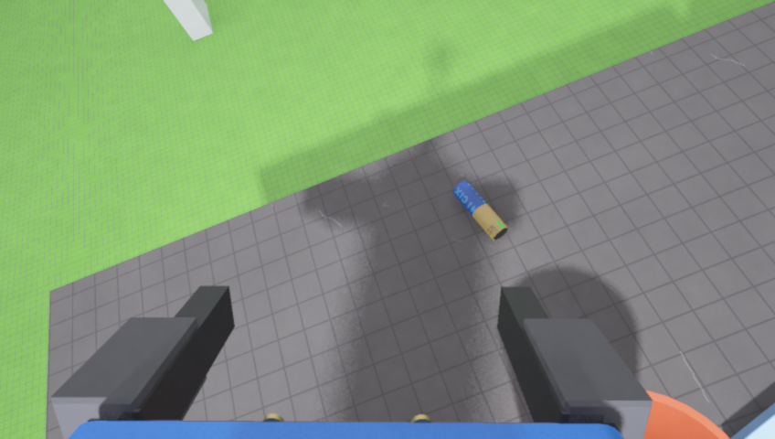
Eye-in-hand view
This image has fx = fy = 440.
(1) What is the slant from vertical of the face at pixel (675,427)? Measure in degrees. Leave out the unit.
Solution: 6
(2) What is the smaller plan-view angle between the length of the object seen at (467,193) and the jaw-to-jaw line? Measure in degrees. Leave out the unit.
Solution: 57
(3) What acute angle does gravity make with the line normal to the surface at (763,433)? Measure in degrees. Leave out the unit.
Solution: 1
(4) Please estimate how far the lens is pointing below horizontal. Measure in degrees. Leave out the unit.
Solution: 63
